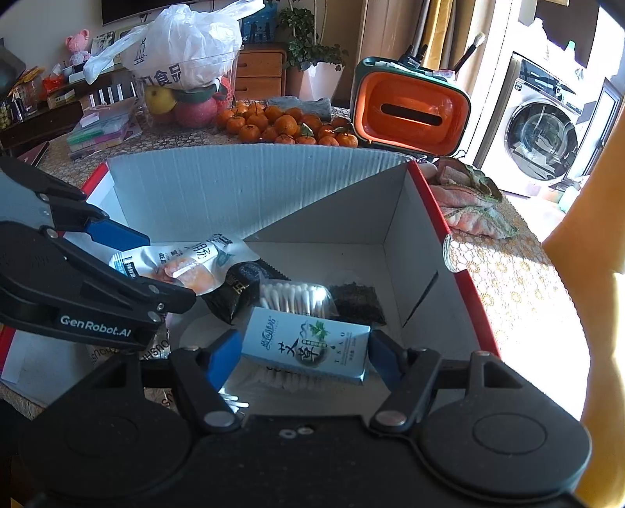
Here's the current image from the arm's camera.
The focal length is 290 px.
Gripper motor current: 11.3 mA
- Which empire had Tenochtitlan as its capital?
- Tenochtitlan was the capital of the Aztec Empire.
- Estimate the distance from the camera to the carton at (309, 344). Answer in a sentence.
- It's roughly 141 millimetres from the lens.
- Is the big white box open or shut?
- Open
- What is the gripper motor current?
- The gripper motor current is 11.3 mA.
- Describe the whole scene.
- A black gripper with blue pads reaches into a red-edged white box containing packets and cotton swabs. Behind it on a patterned tablecloth are a pile of orange fruit, a clear container with a plastic bag on top, and an orange basin-like object. A front-loading washing machine and a potted plant are in the background.
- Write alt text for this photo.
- A robot gripper holds a small pale-blue box above an open white carton of packaged items on a table.
